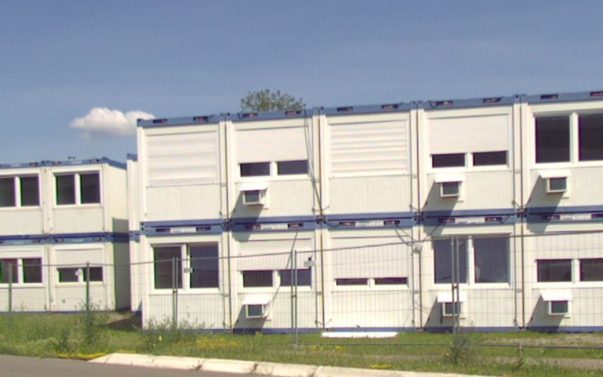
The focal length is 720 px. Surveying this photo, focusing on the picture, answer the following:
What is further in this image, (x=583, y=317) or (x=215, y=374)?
(x=583, y=317)

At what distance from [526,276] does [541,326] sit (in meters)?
1.21

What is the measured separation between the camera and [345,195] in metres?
18.2

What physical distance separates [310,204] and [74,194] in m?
12.0

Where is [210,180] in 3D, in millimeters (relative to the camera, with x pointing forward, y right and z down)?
(18918, -2352, -181)

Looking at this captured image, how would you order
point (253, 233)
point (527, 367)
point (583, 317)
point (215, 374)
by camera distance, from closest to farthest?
point (527, 367)
point (215, 374)
point (583, 317)
point (253, 233)

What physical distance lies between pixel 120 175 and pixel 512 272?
16.2 meters

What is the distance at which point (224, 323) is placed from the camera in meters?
18.5

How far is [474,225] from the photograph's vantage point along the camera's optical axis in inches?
693

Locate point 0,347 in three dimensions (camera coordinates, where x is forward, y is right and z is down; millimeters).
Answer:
(13354, -5653, 2900)

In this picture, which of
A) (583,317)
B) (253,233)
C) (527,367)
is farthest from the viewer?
(253,233)

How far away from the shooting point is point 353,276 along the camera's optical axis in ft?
59.2

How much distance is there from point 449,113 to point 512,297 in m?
4.60

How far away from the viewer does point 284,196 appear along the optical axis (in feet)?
60.7

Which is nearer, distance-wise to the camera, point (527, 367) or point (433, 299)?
point (527, 367)

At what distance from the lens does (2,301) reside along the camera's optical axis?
27.1m

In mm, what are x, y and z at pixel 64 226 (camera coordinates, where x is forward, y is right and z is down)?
(26775, -8763, 1388)

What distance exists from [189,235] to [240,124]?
3.10 metres

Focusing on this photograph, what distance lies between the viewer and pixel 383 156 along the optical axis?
716 inches

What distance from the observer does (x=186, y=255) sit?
1896 cm

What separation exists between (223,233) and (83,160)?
1027 cm

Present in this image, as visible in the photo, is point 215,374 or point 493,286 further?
point 493,286

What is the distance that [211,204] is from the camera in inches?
742
